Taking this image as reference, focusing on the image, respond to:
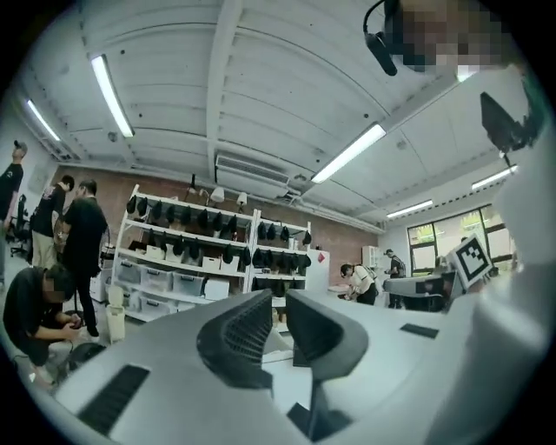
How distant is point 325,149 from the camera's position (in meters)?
1.925

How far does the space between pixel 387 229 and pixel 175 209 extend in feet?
21.262

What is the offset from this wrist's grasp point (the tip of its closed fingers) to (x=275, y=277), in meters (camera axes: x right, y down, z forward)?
(-0.033, 0.813, 1.948)

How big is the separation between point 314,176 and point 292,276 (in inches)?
68.05

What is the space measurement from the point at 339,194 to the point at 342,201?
0.410m

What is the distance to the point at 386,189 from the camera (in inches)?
101.41

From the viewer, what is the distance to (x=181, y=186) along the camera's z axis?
2.482 meters

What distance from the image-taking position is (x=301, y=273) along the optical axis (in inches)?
95.30

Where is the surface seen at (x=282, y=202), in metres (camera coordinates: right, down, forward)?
(0.129, -0.538, 3.118)

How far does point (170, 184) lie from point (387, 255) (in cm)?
614.7

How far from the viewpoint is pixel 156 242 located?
159.2 centimetres

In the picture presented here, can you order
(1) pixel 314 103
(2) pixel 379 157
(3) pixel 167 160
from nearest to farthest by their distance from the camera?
(1) pixel 314 103, (2) pixel 379 157, (3) pixel 167 160

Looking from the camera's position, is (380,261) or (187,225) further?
(380,261)

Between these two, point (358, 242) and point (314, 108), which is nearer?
point (314, 108)

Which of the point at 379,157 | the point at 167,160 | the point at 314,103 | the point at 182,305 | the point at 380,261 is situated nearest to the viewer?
the point at 314,103

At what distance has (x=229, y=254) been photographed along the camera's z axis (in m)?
1.816

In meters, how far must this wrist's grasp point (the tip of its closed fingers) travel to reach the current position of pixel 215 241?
1.967

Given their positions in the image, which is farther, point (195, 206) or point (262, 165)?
point (262, 165)

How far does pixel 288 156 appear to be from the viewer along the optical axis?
2.194 metres

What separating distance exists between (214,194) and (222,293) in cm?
156.5

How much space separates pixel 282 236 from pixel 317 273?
1.020 meters

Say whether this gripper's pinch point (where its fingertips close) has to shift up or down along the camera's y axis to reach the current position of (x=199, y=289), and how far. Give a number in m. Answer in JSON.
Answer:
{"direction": "down", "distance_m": 0.902}

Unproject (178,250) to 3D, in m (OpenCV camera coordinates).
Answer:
(-1.407, 0.374, 1.606)

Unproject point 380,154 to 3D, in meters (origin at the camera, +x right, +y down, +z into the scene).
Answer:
(1.759, -1.196, 1.744)

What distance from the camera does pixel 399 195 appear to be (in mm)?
2600

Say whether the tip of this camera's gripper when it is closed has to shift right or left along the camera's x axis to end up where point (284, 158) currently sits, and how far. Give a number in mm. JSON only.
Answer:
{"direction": "right", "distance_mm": 123}

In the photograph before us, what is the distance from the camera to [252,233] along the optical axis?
2074mm
